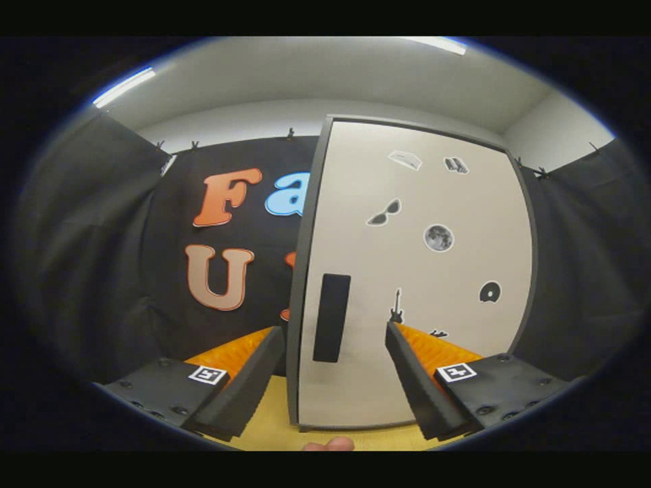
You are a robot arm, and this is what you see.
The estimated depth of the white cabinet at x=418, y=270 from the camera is 29.0 centimetres.
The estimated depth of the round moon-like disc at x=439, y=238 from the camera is 29.8 centimetres.
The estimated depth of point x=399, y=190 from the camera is 31.6 centimetres.
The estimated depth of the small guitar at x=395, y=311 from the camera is 28.1 centimetres.
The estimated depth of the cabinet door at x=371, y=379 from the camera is 26.6 centimetres.
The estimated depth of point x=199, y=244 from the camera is 83.1 centimetres.
